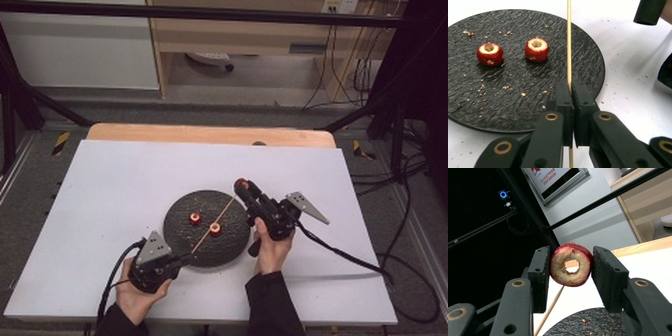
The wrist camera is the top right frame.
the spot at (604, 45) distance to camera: 25.9 cm.
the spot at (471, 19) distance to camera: 21.4 cm.
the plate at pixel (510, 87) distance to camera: 16.4 cm.
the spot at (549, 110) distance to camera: 8.4 cm.
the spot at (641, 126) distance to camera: 17.1 cm.
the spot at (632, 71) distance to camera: 22.7 cm.
